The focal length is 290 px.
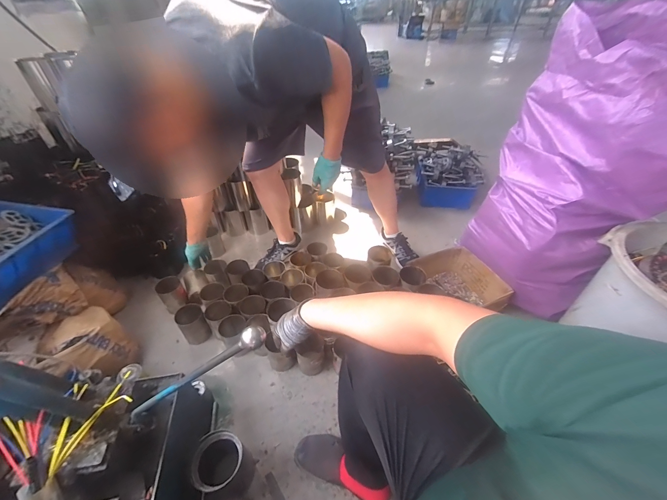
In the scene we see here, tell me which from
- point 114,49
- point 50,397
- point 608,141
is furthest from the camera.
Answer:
point 608,141

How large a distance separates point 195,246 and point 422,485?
1.020m

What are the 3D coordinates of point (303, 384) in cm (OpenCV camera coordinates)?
(-10.0, 44.5, 95.4)

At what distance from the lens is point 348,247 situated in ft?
4.716

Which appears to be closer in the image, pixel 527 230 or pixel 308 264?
pixel 527 230

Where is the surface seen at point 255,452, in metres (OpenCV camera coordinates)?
(-0.221, 0.573, 0.815)

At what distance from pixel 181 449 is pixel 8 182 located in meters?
1.095

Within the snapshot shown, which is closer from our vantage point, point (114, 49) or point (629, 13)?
point (114, 49)

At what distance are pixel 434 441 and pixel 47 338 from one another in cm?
107.8

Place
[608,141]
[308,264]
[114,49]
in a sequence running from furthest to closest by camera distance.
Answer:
[308,264], [608,141], [114,49]

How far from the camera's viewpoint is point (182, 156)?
820 millimetres

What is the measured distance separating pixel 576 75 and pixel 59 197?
1687mm

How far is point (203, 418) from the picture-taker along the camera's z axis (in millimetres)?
858

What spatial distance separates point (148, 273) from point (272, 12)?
111.3 cm

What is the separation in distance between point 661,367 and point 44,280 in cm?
127.2

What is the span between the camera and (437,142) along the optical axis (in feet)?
5.923

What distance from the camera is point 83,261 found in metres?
1.096

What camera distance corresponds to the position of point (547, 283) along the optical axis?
96.9cm

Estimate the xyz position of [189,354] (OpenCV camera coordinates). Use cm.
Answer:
(-51.2, 37.2, 102.4)

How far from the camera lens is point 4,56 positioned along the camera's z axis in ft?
3.655

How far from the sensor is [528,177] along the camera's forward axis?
89.9cm

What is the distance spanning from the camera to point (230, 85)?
23.02 inches

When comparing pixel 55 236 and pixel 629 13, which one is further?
pixel 55 236
